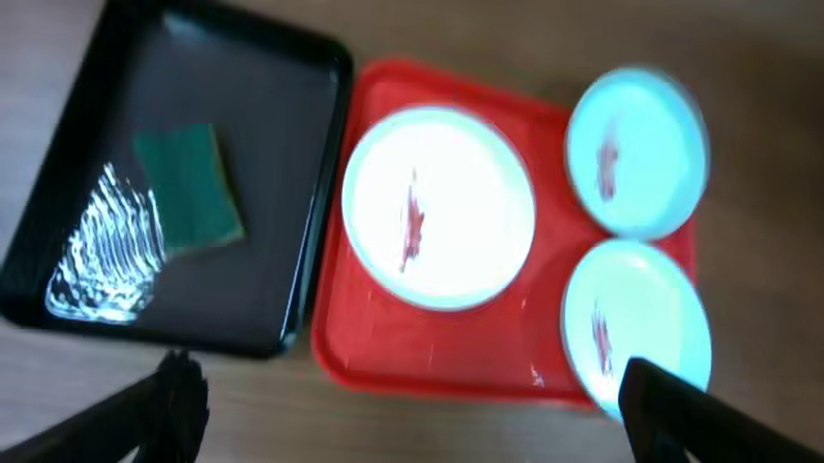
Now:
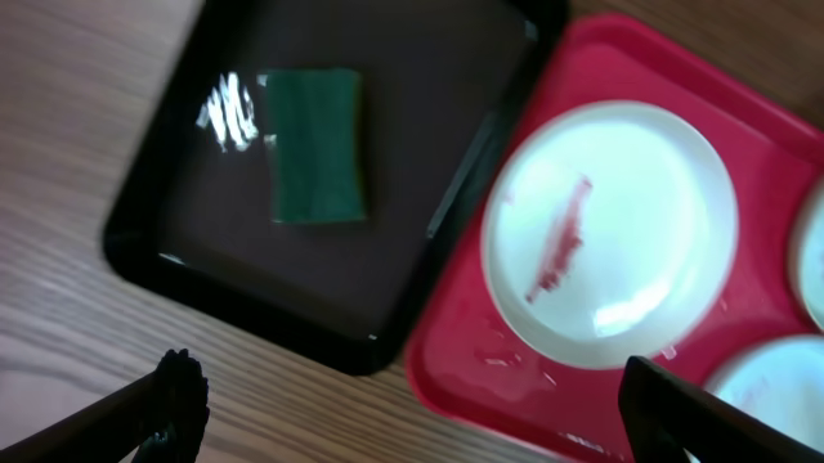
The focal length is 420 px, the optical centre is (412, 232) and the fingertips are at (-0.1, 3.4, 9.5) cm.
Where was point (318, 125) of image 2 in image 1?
[187, 167]
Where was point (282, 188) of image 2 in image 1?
[165, 223]
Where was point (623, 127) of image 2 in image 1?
[425, 126]
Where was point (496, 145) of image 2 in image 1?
[335, 158]
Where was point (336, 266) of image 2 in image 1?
[228, 284]
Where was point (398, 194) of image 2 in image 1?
[268, 212]
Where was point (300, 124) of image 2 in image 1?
[171, 171]
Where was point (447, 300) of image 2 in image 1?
[333, 291]
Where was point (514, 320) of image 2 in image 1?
[395, 289]
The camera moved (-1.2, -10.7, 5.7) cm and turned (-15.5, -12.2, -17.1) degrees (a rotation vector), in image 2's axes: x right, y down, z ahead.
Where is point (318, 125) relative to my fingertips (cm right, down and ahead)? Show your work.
Match in image 1: (187, 167)
Lens distortion: small
With the camera's turn undone = (187, 167) rotated by (15.5, 12.2, 17.1) degrees = (320, 1)
Parallax in y = 1 - 125 = -124 px
Pixels from centre = 1 - 232 = -231 px
Depth = (focal length * move down - pixels from centre * move ahead) / parallax = (420 * (-10.7) - (-231) * 5.7) / (-124) = (-4494 - (-1316.7)) / (-124) = -3177.3 / (-124) = 25.6 cm
Right of the camera = (x - centre x) * depth / focal length = (318 - 412) * 25.6 / 420 = -5.7 cm
Down from the camera = (y - centre y) * depth / focal length = (125 - 232) * 25.6 / 420 = -6.5 cm
Offset = (right, down, depth) - fingertips = (-5.7, -6.5, 25.6) - (-0.1, 3.4, 9.5) = (-5.6, -9.9, 16.1) cm
Between the fingers? no
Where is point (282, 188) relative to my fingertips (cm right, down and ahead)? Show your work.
Match in image 1: (165, 223)
Lens distortion: small
With the camera's turn undone = (165, 223) rotated by (15.5, 12.2, 17.1) degrees = (291, 55)
Parallax in y = 55 - 188 = -133 px
Pixels from centre = 55 - 232 = -177 px
Depth = (focal length * move down - pixels from centre * move ahead) / parallax = (420 * (-10.7) - (-177) * 5.7) / (-133) = (-4494 - (-1008.9)) / (-133) = -3485.1 / (-133) = 26.2 cm
Right of the camera = (x - centre x) * depth / focal length = (282 - 412) * 26.2 / 420 = -8.1 cm
Down from the camera = (y - centre y) * depth / focal length = (188 - 232) * 26.2 / 420 = -2.7 cm
Offset = (right, down, depth) - fingertips = (-8.1, -2.7, 26.2) - (-0.1, 3.4, 9.5) = (-8.0, -6.1, 16.7) cm
Between the fingers? no
